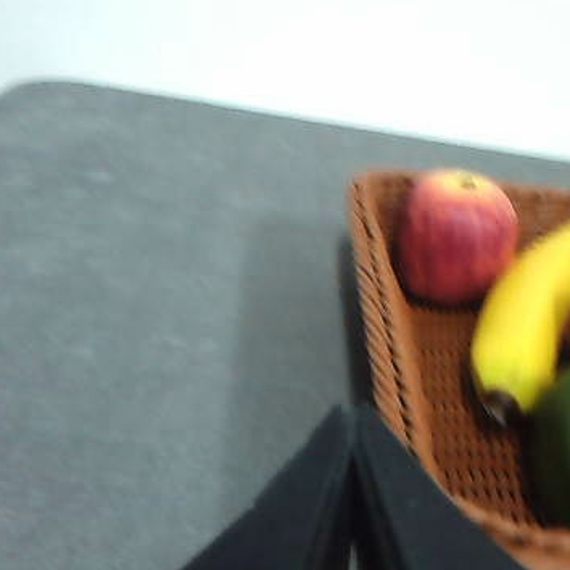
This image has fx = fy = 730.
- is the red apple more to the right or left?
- right
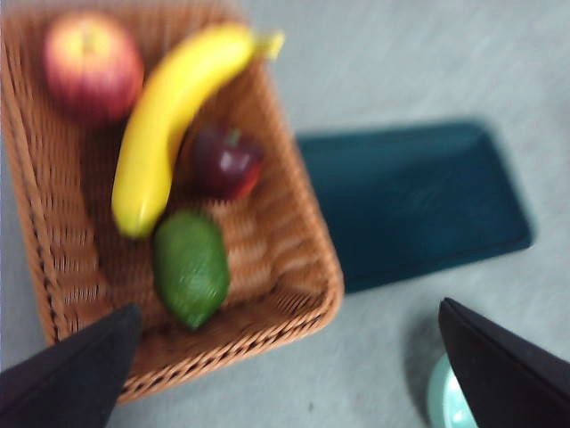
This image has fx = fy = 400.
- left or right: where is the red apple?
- left
